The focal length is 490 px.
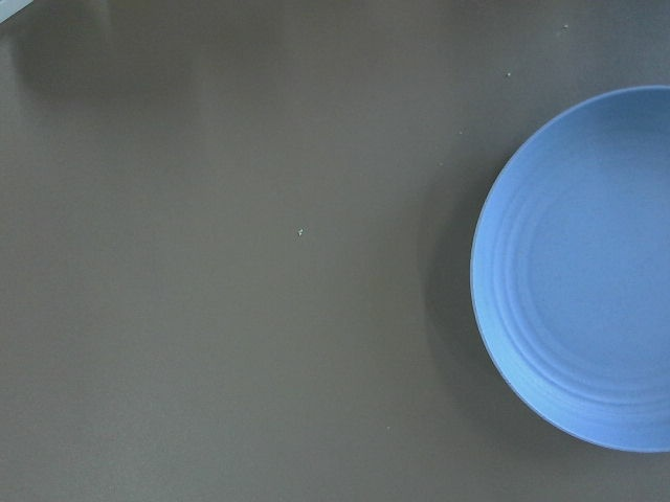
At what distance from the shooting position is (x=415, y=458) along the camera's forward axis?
0.336m

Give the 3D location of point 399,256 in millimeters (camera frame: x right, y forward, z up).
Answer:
(44, 331, -2)

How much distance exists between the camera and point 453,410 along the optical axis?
0.334 m

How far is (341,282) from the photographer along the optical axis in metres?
0.332

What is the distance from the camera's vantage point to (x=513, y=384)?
11.84 inches

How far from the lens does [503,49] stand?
32.3cm

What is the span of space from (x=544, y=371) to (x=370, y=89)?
217mm

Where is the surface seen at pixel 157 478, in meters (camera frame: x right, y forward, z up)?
(-0.124, 0.339, -0.158)

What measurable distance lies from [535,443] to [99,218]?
0.337 meters

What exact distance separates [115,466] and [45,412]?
0.062 m

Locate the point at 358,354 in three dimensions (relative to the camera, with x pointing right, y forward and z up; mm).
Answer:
(16, 334, -69)

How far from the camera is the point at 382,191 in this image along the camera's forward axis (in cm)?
32.8

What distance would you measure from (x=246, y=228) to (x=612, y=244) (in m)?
0.244

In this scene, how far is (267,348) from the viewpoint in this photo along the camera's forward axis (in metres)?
0.334

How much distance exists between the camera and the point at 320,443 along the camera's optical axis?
33.6 cm

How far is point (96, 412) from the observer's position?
1.110ft

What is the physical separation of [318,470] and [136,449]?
128 mm

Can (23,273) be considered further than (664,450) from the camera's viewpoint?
Yes

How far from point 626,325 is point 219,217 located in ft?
0.914

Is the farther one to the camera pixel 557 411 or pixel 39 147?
pixel 39 147

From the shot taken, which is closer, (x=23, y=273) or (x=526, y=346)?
(x=526, y=346)
